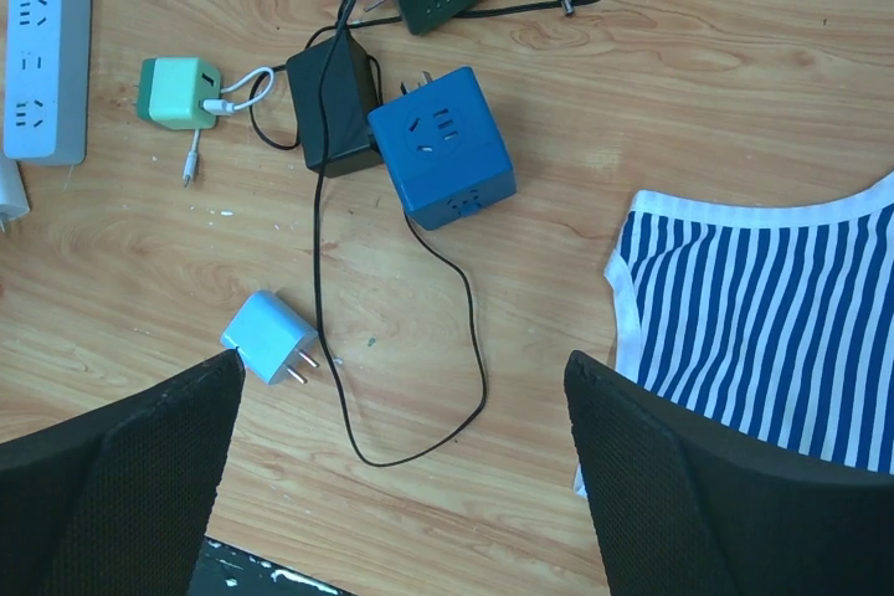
**Question:** which way does the light-blue plug move in the image to get to the blue cube socket, up or down?
**Answer:** up

**Question:** Pretend the robot grabs the light-blue plug and brings it to the blue cube socket. Does the gripper carry it left or right in the frame?
**Answer:** right

**Question:** Which sideways direction, as seen in the image, moves the gripper away from the black adapter?
**Answer:** right

**Question:** Horizontally, is the gripper to the left or right of the striped cloth @ x=821, y=323 in the frame?
**Answer:** left

**Question:** From the black adapter, which vertical direction in the image leads to the striped cloth @ x=821, y=323? Say up or down.
**Answer:** down

